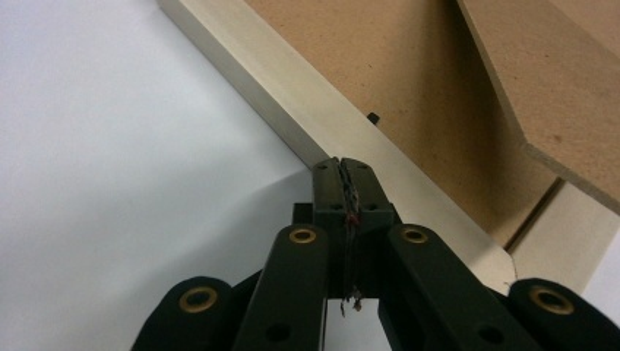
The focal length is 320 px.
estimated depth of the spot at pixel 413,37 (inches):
8
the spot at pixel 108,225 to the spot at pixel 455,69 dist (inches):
8
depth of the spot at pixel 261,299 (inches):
2
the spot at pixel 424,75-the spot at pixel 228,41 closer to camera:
spot at pixel 228,41
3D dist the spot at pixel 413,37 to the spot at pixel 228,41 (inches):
5
